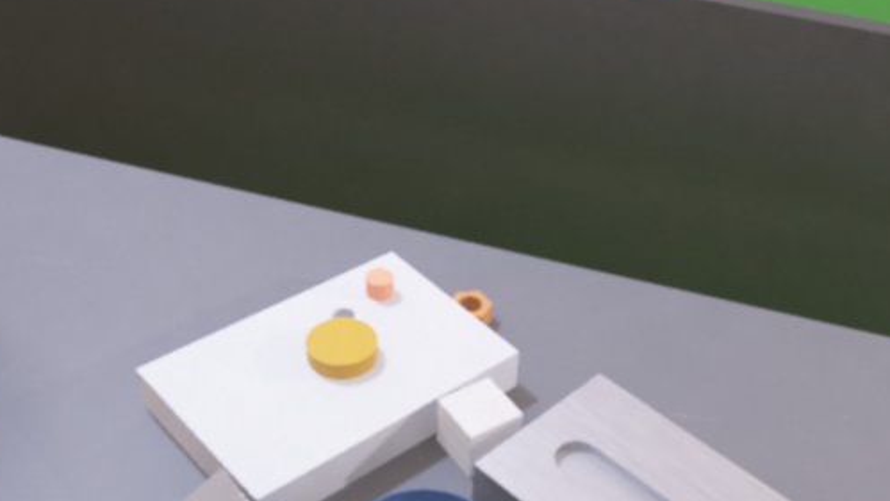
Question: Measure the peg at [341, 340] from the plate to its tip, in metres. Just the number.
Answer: 0.012

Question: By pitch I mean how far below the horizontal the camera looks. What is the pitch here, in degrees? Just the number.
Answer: 37

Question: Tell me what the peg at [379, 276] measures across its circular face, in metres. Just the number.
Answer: 0.018

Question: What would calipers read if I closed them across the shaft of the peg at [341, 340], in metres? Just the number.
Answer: 0.043

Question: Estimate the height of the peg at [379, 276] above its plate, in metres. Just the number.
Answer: 0.013

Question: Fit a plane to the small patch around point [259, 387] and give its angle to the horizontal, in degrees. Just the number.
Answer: 0

